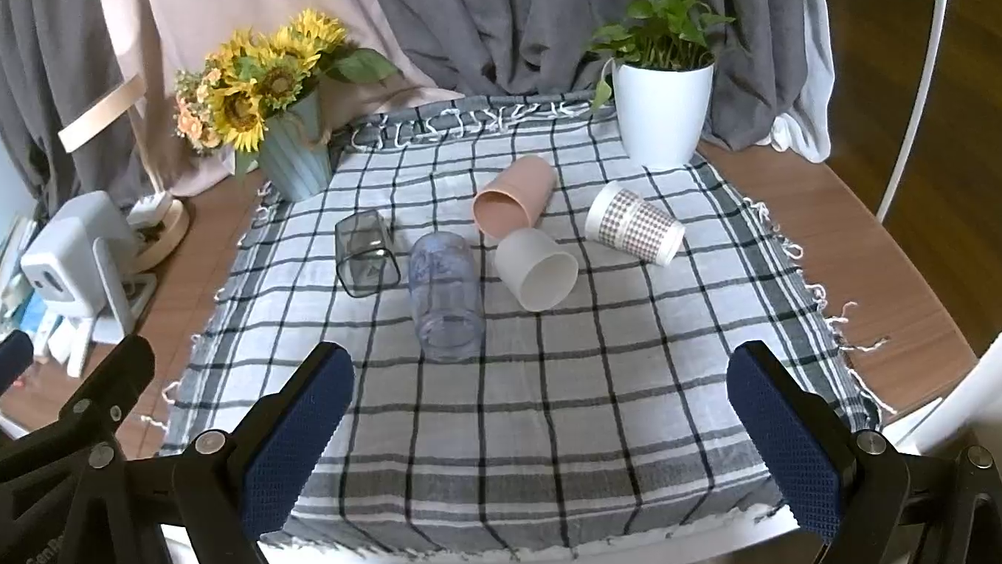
> In terms of distance from the camera, is the checked cloth @ (x=592, y=421) closer or farther than the white plant pot @ (x=662, y=108)?
A: closer
B: farther
A
> Is the width of the white cup @ (x=534, y=268) smaller than 20 cm?
A: No
B: Yes
B
> Take the white plant pot @ (x=662, y=108) as the reference point: in the frame, is the checked paper cup @ (x=620, y=218) up or down from it?
A: down
B: up
A
> To put the white plant pot @ (x=662, y=108) at the checked cloth @ (x=592, y=421), which way in the frame must it move? Choose up or down.
A: down
B: up
A
